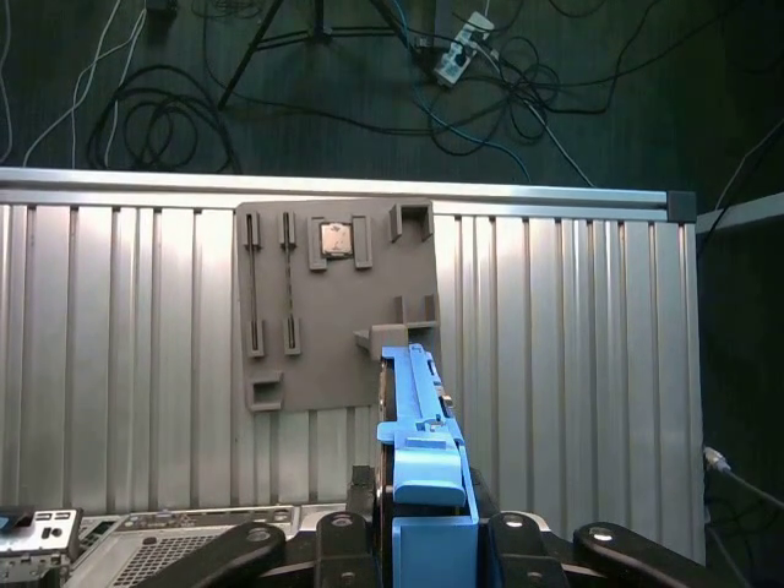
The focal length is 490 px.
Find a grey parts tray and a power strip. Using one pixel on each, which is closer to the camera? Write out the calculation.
Grey parts tray: pixel (338, 272), depth ≈ 50.9 cm
Power strip: pixel (456, 60), depth ≈ 144.4 cm
Depths: 50.9 < 144.4
Closer: grey parts tray
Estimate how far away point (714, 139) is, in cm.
157.9
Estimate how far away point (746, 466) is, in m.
1.55
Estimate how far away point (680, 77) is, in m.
1.57
